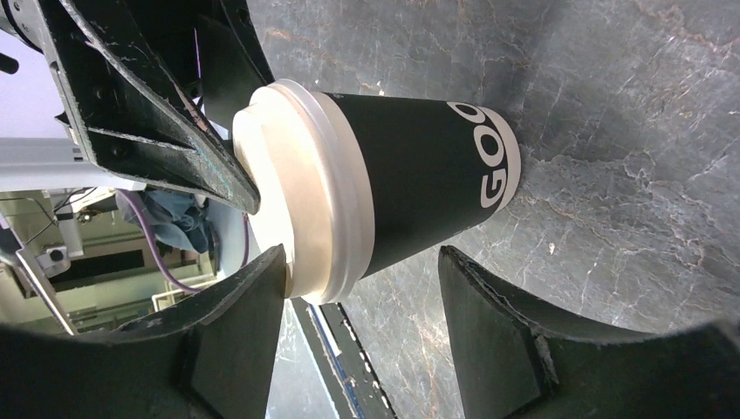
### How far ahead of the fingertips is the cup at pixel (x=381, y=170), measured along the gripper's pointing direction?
12 mm

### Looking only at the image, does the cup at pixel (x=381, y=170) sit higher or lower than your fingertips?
higher

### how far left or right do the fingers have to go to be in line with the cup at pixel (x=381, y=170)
6 mm to the right

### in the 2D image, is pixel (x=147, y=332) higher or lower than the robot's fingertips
lower

